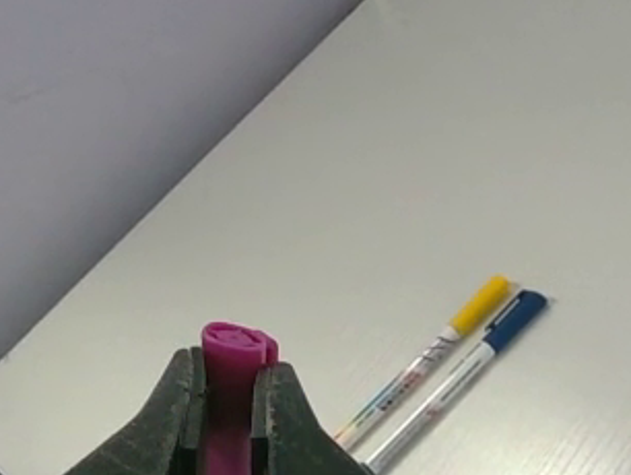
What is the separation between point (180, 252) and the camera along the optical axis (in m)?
0.674

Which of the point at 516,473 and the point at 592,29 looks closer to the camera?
the point at 516,473

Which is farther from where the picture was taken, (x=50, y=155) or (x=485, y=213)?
(x=50, y=155)

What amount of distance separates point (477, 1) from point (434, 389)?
0.415 metres

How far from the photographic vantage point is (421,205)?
0.567 meters

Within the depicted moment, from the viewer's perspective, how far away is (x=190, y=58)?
80.7 cm

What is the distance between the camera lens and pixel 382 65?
28.96 inches

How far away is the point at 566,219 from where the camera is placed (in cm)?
49.1

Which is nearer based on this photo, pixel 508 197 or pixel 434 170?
pixel 508 197

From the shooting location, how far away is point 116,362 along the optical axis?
0.607 metres

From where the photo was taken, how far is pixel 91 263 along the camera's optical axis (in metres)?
0.784

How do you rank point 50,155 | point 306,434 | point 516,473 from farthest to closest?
point 50,155 > point 516,473 > point 306,434

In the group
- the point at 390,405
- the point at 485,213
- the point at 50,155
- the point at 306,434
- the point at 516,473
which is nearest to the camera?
the point at 306,434

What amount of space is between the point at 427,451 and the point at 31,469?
305 mm

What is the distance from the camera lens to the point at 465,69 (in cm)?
66.5

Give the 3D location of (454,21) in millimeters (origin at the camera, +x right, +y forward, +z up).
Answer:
(121, 726, 188)

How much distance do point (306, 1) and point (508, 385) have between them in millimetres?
571

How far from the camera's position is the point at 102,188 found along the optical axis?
77.5cm

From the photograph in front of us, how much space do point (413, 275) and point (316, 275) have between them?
0.255 ft

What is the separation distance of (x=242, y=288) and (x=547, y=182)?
226 millimetres

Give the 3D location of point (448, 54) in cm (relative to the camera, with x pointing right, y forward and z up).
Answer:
(11.0, 69.2, 15.2)

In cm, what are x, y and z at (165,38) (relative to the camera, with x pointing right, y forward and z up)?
(-14.5, 78.6, 19.1)
